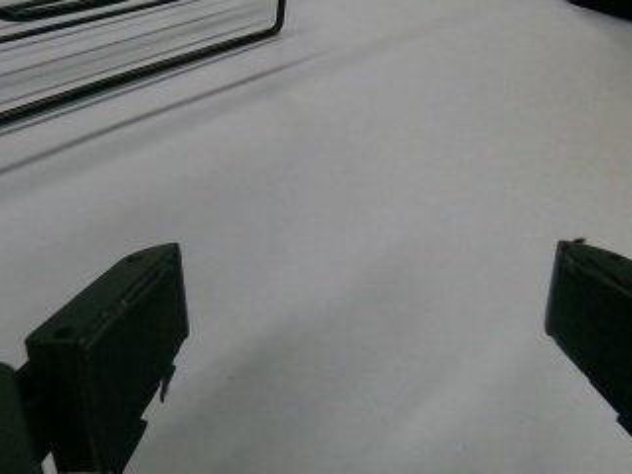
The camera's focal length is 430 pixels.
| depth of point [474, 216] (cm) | 17.5 |
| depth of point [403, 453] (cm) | 12.1 |
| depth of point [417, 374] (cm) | 13.4 |
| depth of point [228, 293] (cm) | 14.3 |
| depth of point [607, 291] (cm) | 7.3 |
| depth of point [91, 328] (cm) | 6.5 |
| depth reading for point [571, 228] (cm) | 17.7 |
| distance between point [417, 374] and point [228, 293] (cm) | 6.6 |
